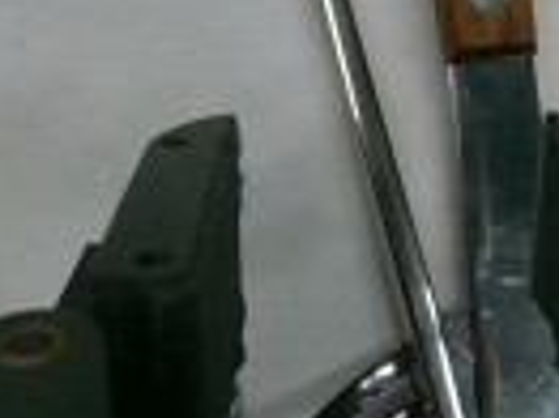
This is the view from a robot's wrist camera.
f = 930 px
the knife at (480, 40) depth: 5.1 in
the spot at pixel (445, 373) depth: 5.4 in
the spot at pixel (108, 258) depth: 3.0 in
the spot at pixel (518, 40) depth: 5.2 in
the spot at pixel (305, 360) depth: 5.4 in
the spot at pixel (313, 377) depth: 5.4 in
